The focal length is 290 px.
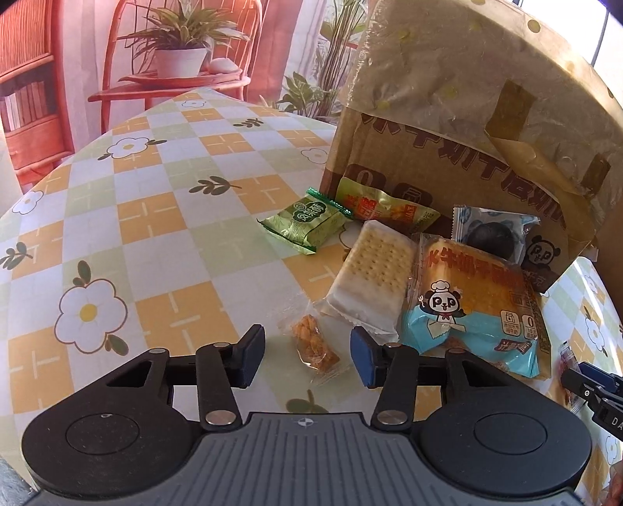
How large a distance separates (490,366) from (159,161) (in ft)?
1.071

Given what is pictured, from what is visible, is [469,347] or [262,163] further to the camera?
[262,163]

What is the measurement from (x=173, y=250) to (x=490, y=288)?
234mm

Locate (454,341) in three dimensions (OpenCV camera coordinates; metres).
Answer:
(0.099, 0.053, 0.173)

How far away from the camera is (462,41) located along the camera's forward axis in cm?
13.5

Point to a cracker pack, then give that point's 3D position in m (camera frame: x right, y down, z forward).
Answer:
[370, 276], at (0.044, 0.010, 0.197)

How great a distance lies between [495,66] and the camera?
13.8cm

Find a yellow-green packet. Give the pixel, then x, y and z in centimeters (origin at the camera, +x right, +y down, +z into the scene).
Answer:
(386, 208), at (6.3, -4.3, 22.5)

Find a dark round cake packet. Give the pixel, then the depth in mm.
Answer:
(493, 234), 214 mm

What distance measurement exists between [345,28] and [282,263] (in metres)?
0.924

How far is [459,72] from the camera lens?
15.3 centimetres

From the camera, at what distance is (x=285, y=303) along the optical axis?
0.630ft

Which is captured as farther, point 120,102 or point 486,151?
point 120,102

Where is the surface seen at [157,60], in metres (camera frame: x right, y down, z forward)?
(-0.376, -0.511, 0.533)

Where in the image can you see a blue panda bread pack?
(473,308)

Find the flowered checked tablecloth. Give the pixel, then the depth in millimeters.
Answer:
(156, 234), 207 millimeters

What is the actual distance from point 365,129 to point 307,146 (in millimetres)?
160

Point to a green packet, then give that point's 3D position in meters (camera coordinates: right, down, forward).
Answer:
(306,224), at (0.000, -0.029, 0.220)

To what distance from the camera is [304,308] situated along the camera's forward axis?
192 millimetres

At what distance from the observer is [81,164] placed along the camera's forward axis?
0.821 ft

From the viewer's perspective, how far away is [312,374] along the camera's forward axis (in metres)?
0.162

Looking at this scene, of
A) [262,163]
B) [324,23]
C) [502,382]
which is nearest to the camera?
[502,382]

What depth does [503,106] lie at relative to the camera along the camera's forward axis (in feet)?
0.512
